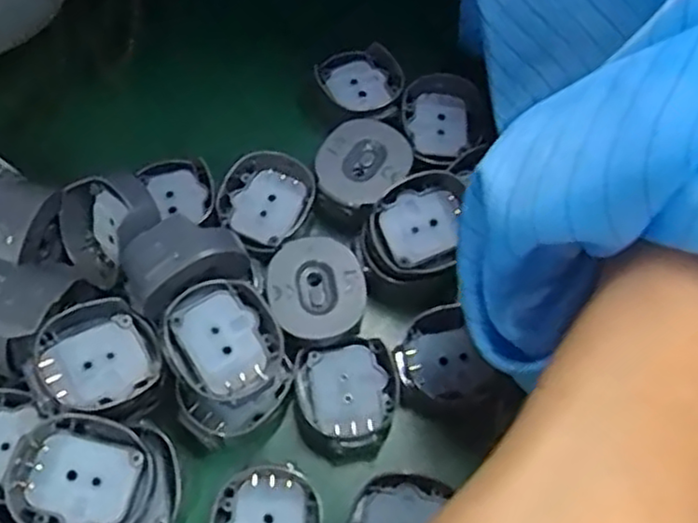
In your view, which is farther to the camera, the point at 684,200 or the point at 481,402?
the point at 481,402

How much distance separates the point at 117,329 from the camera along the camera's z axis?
0.163 meters

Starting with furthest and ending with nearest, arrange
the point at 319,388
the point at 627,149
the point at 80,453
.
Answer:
1. the point at 319,388
2. the point at 80,453
3. the point at 627,149

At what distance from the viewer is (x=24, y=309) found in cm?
15.7

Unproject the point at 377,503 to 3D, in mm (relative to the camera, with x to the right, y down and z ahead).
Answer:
(7, 57, 161)

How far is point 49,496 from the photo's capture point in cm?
14.4

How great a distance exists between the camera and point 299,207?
0.191 metres

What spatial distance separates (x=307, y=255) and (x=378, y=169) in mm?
33

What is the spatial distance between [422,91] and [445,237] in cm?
5.7

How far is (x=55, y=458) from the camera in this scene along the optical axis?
0.147 meters

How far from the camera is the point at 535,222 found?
4.02 inches

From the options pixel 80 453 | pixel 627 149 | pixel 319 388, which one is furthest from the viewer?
pixel 319 388

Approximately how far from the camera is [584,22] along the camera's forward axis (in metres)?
0.159

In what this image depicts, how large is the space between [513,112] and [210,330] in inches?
3.80

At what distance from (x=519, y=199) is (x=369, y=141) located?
9.3 cm

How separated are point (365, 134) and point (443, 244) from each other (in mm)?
40

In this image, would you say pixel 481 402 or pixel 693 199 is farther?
pixel 481 402

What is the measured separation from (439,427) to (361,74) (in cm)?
10.7

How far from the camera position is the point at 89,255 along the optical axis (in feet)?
0.601

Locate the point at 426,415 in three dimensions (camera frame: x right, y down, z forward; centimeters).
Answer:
(2.0, 3.9, 17.4)

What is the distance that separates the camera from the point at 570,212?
0.322 ft

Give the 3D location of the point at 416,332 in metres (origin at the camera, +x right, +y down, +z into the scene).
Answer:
(0.017, 0.018, 0.176)

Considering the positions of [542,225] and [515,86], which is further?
[515,86]
